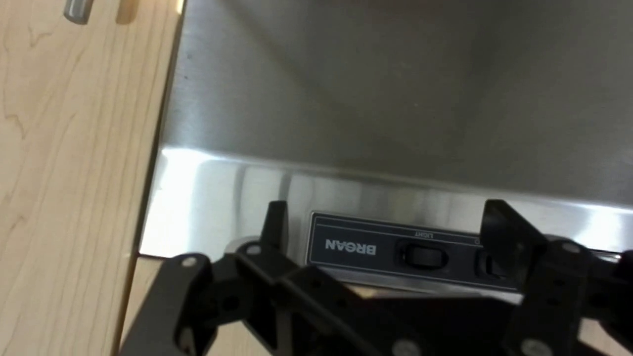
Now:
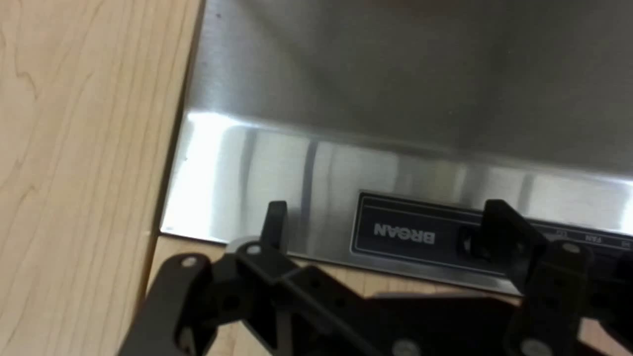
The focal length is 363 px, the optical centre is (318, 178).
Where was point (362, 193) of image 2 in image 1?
[314, 213]
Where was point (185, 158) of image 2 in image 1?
[160, 188]
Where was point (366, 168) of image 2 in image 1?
[318, 192]
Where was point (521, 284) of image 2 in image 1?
on the gripper
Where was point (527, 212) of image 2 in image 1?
[451, 226]
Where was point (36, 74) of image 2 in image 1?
[24, 116]
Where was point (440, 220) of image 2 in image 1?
[381, 235]
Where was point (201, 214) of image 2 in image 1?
[178, 235]
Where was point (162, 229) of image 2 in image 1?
[141, 251]
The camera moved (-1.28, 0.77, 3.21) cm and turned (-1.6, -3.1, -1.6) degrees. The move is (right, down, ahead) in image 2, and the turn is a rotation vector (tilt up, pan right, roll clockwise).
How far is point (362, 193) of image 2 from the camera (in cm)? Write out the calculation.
Same point in image 1: (314, 213)
Lens distortion: small
Without the rotation = (314, 213) rotated by (1.6, 3.1, 1.6) degrees = (333, 203)
Parallax in x = 333 − 362 = -29 px
Pixels from centre = 333 − 318 = 15 px
Depth = (focal length × move right − pixels from centre × move ahead) ÷ parallax = (363 × (-1.28) − 15 × 3.21) ÷ (-29) = (-464.64 − 48.15) ÷ (-29) = -512.79 ÷ (-29) = 17.7 cm
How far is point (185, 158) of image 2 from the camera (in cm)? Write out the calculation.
Same point in image 1: (160, 188)
Lens distortion: small
Without the rotation = (160, 188) rotated by (1.6, 3.1, 1.6) degrees = (183, 174)
Parallax in y = 174 − 158 = 16 px
Pixels from centre = 174 − 178 = -4 px
Depth = (focal length × move down − pixels from centre × move ahead) ÷ parallax = (363 × 0.77 − (-4) × 3.21) ÷ 16 = (279.51 − (-12.84)) ÷ 16 = 292.35 ÷ 16 = 18.3 cm
